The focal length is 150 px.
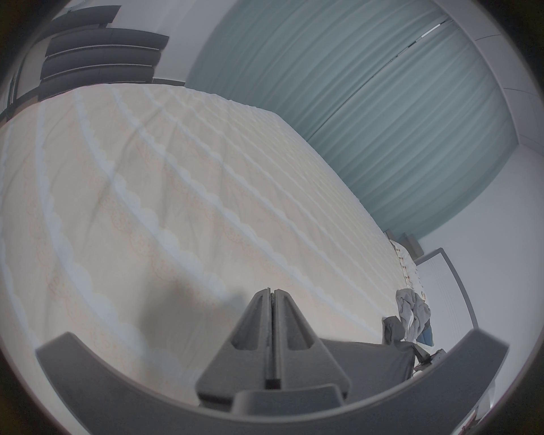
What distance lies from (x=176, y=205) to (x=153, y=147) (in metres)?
0.10

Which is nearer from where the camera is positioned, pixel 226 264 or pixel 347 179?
pixel 226 264

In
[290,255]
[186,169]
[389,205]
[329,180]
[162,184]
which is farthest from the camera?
[389,205]

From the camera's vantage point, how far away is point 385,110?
0.90m

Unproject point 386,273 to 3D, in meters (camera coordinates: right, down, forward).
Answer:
(0.511, 0.244, 0.517)

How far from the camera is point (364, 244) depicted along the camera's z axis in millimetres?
489

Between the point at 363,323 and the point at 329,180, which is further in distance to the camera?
the point at 329,180

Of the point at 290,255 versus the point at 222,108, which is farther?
the point at 222,108

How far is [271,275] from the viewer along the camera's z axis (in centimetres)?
16.9

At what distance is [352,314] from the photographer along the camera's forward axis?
221 mm

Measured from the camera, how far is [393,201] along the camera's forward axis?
125.5 cm

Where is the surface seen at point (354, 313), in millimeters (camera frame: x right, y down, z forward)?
(161, 184, 228)

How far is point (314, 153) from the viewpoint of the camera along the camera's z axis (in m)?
0.87

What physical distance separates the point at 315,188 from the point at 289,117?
1140mm

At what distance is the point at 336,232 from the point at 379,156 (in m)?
1.28

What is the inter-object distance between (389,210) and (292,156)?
146.4 cm

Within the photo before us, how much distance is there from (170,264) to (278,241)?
14.1 centimetres

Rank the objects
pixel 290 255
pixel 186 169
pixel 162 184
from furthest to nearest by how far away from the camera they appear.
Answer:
1. pixel 290 255
2. pixel 186 169
3. pixel 162 184

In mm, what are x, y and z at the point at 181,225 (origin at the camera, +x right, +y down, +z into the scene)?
(-88, 7, 132)

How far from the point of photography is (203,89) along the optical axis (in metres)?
1.34

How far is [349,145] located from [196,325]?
5.001 ft

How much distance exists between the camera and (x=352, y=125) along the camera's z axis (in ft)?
3.52

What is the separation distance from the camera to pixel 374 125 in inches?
39.52
